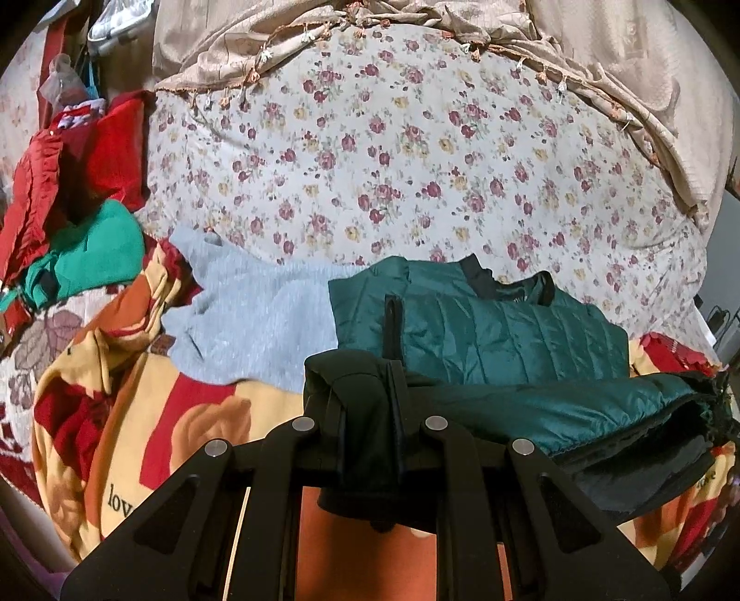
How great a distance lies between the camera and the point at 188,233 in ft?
1.307

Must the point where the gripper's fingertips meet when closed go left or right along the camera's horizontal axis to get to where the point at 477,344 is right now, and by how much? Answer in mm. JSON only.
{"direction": "right", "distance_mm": 128}

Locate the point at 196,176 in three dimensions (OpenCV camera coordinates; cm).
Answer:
(-33.1, -24.5, 44.4)

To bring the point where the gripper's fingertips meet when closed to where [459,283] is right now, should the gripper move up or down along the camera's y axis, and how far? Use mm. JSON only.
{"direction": "up", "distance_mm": 63}

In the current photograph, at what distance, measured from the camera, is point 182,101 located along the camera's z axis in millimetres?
413

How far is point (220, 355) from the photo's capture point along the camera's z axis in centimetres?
32.9

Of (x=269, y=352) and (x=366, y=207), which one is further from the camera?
(x=366, y=207)

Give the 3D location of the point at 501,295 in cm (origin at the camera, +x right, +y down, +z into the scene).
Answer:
(19.8, -1.1, 38.7)

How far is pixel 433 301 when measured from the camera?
325 millimetres

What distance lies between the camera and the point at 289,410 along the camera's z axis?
0.944 ft

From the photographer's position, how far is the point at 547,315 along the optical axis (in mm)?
338

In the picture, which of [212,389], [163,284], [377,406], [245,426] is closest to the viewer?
[377,406]

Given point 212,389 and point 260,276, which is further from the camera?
point 260,276

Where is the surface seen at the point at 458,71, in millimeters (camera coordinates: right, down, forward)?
(159, -400, 355)

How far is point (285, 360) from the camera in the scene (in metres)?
0.318

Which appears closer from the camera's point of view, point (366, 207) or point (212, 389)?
point (212, 389)

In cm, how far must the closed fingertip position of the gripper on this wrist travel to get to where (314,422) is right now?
5.2

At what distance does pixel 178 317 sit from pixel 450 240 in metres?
0.440

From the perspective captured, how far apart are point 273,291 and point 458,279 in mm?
264

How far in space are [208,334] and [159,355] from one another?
0.085 meters

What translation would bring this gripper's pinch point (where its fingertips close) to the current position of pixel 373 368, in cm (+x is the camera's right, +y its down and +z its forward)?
(0.3, -0.8, -1.7)

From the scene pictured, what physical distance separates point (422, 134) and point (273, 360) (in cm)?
40.2

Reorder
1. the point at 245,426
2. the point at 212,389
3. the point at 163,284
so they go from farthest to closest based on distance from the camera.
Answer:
the point at 163,284 → the point at 212,389 → the point at 245,426

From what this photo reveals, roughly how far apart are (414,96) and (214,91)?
39.3cm

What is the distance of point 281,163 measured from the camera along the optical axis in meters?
0.456

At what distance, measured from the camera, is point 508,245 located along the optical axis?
0.431 m

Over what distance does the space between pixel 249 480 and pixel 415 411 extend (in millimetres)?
57
